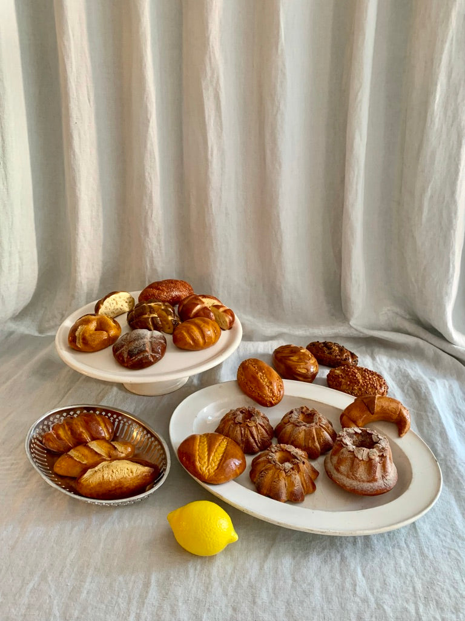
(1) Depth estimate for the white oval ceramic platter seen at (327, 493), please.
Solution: 998 millimeters.
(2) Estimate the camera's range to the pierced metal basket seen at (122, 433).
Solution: 1066 millimeters.
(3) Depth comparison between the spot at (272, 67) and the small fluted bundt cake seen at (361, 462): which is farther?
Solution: The spot at (272, 67).
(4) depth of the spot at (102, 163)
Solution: 1365 millimeters.
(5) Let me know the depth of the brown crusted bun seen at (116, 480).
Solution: 948 millimeters.
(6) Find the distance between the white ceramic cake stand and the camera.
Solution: 1080 millimeters.
